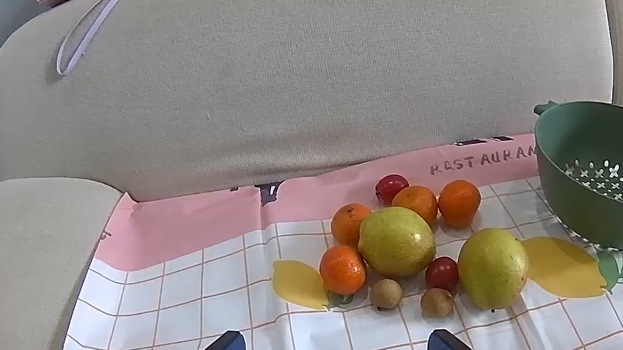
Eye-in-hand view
1. Sorting by position in the frame with the lowest in the image listed first, which of the green colander or the tangerine seen at (341, 264) comes first?
The tangerine
2. Does the right half of the photo contain less or more of the green colander than the left half?
More
3. Does nudging the green colander toward the right edge of the picture mean closing in on the tangerine seen at (341, 264) sideways?
No
4. If only a small patch of counter is free, is the green colander the better one to put there rather than the tangerine seen at (341, 264)?
No
5. Someone mistakenly called the smaller of these two the bigger one. Which did they call bigger, the green colander or the tangerine seen at (341, 264)?
The tangerine
